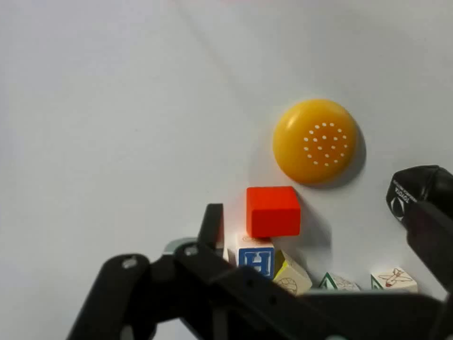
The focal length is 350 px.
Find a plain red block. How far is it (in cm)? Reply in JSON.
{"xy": [273, 211], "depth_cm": 27.0}
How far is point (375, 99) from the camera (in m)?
0.289
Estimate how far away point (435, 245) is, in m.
0.137
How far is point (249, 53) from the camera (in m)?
0.269
